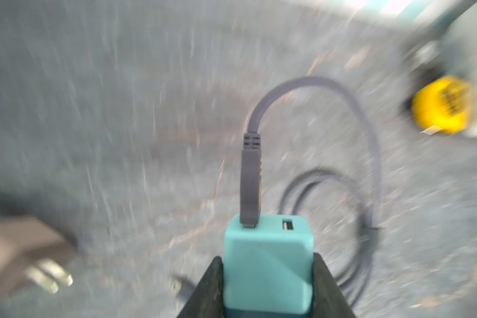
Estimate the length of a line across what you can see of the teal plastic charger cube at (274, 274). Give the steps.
Physical size: about 3.8 cm
Edges: (223, 273), (312, 275)
Size in the image = sqrt((312 - 223)^2 + (275 - 273)^2) = 89 px
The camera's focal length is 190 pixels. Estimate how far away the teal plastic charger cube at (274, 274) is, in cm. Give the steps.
Distance = focal length * physical size / size in the image = 190 * 3.8 / 89 = 8.1 cm
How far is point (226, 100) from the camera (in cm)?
21.0
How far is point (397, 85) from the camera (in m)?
0.251
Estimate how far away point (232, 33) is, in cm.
22.3
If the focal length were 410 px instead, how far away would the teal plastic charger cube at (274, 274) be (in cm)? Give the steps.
Distance = focal length * physical size / size in the image = 410 * 3.8 / 89 = 17.5 cm
